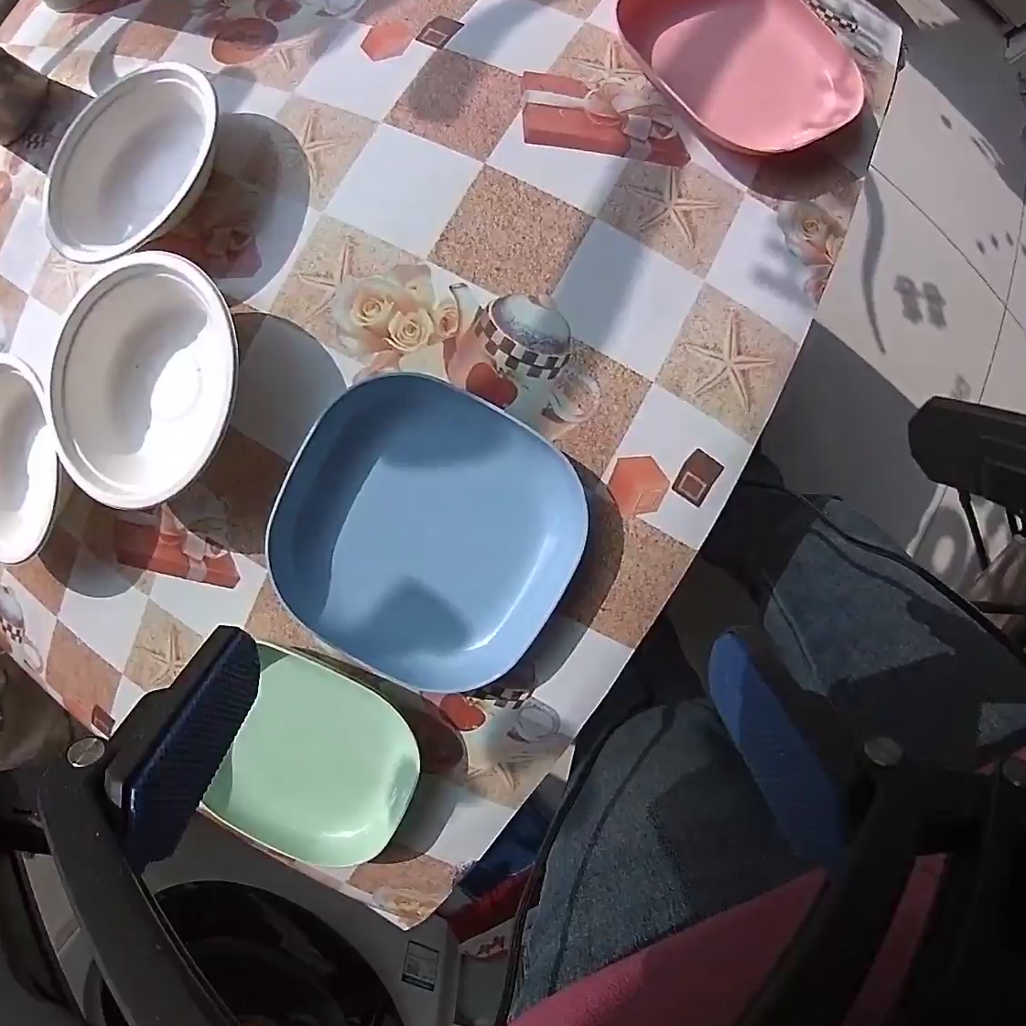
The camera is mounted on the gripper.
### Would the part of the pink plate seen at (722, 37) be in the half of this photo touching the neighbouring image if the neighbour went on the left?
no

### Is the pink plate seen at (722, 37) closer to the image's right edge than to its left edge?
yes

